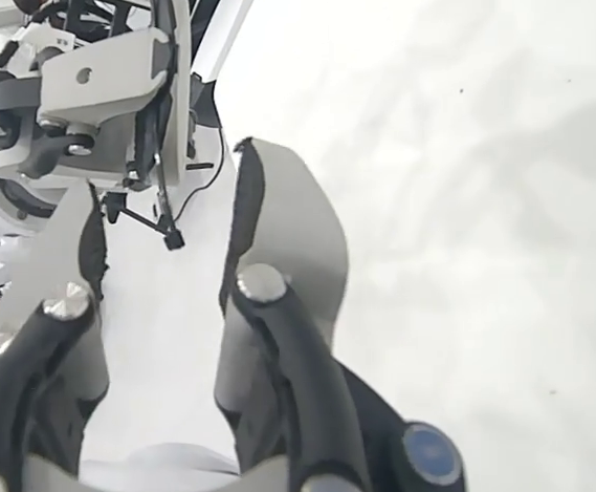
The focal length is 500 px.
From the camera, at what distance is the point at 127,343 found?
10.601 feet

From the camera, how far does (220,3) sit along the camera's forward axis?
1.60m

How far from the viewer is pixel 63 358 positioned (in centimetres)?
7.6

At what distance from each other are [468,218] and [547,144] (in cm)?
4.5

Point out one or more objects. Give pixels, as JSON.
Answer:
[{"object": "black tie", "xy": [170, 100]}]

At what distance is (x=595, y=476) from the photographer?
19.7cm

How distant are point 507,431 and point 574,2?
17.8cm

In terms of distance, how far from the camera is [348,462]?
0.228 ft

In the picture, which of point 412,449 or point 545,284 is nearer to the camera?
point 412,449

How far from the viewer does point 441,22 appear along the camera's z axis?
283 millimetres

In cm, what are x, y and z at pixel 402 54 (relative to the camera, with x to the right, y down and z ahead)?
(6.2, -12.0, 30.4)

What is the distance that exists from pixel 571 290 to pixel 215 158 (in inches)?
91.87

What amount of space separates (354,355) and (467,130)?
13.5 centimetres

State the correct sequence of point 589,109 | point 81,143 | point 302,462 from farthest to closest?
point 589,109 → point 81,143 → point 302,462

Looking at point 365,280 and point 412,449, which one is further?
point 365,280

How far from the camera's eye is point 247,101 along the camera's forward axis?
484 mm

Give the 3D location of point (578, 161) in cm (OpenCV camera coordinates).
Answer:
(10.4, -3.6, 21.5)

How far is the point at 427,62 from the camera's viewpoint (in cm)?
28.7
